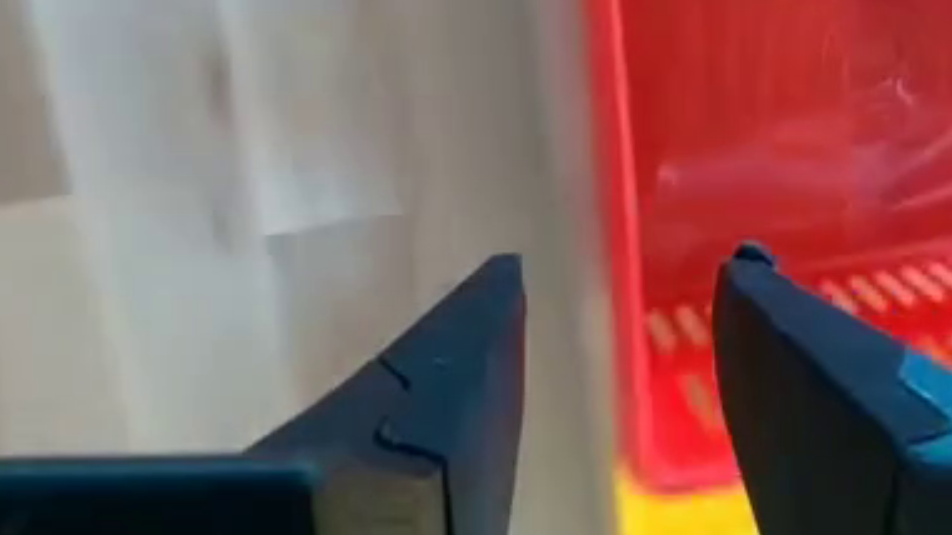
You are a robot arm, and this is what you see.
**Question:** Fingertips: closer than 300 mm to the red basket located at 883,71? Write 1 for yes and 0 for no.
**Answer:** 1

